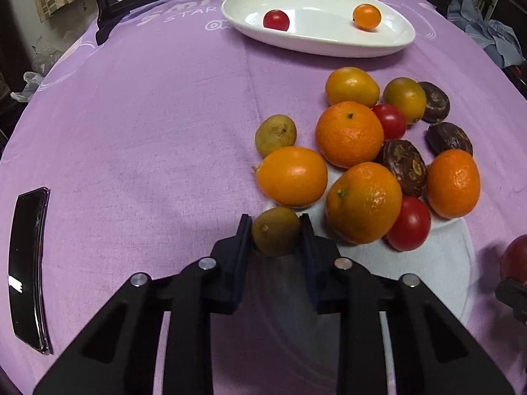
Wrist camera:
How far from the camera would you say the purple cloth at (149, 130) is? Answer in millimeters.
163 mm.
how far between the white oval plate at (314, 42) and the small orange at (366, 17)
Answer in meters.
0.132 m.
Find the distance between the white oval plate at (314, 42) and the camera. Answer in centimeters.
17.4 cm.
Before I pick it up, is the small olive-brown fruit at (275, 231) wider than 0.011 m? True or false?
True.
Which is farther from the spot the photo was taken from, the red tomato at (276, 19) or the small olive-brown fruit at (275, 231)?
The red tomato.
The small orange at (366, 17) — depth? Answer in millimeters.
227 mm.
